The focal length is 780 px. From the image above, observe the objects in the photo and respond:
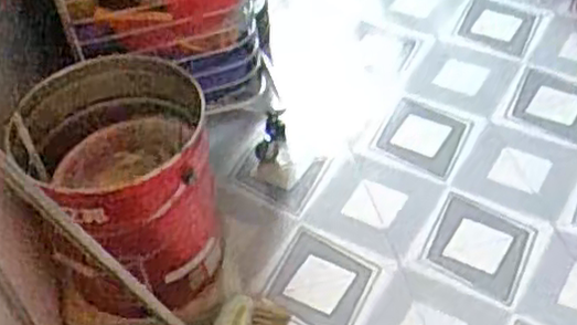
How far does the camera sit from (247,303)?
123.6 centimetres

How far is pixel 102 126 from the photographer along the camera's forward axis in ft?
3.978

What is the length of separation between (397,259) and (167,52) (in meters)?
0.524

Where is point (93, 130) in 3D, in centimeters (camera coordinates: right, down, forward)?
(-30.4, -4.9, 121.4)

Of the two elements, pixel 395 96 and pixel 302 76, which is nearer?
pixel 395 96

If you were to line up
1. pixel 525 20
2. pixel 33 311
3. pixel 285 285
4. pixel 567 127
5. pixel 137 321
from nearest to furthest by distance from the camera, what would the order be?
pixel 33 311 → pixel 137 321 → pixel 285 285 → pixel 567 127 → pixel 525 20

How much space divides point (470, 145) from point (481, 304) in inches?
13.98

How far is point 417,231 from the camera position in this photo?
137.9cm

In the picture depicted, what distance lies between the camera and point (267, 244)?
4.527ft

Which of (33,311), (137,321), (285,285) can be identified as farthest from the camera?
(285,285)

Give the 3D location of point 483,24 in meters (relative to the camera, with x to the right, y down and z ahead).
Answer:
(0.439, -0.309, 1.764)

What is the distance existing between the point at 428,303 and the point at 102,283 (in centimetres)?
53.0

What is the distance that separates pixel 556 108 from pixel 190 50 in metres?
0.746

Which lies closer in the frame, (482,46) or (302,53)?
(482,46)

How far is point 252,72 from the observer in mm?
1349

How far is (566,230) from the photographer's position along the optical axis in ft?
4.531

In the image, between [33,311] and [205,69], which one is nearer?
[33,311]

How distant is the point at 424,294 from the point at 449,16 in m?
0.762

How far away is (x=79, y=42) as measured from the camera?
1.228 metres

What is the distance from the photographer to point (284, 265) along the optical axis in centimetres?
134.8

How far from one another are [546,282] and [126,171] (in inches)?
28.26

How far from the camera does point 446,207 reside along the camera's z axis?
141.5cm

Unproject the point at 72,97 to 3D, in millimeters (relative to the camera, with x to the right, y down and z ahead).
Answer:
(-330, -98, 1189)
